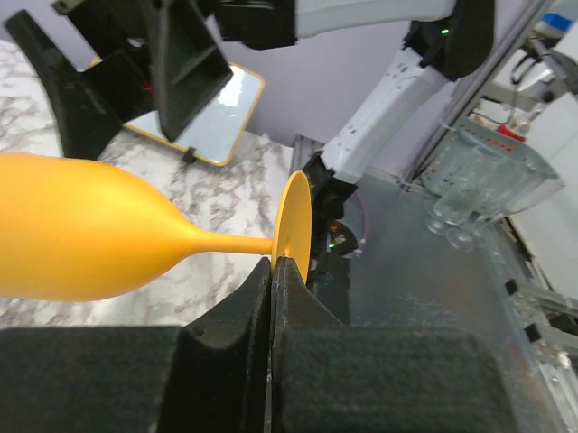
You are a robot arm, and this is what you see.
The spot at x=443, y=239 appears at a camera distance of 802 mm.
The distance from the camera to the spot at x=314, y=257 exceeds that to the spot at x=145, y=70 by 318 mm.
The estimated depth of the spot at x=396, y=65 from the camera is 467 mm.
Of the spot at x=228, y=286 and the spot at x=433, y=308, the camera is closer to the spot at x=228, y=286.
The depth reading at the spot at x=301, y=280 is 113 mm.
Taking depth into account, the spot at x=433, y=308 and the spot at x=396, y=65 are 418 mm apart.
